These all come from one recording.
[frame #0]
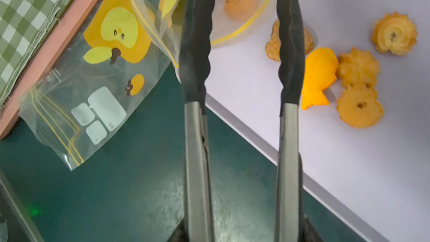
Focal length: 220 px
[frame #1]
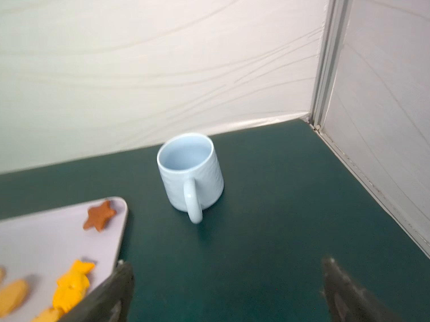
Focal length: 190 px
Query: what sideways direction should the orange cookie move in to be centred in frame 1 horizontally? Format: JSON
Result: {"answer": "right"}
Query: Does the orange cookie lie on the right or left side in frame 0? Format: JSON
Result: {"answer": "right"}
